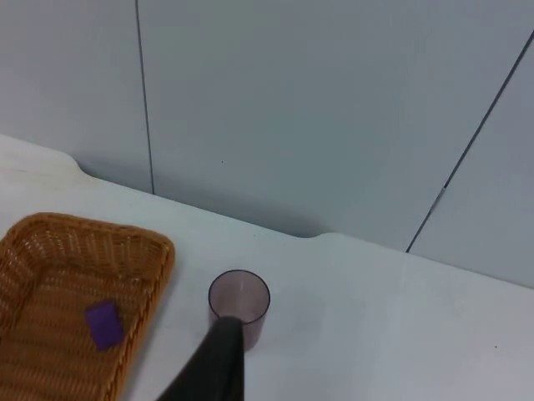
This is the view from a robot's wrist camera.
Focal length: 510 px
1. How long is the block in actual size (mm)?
Approx. 54 millimetres
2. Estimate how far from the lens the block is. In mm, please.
Approx. 597 millimetres
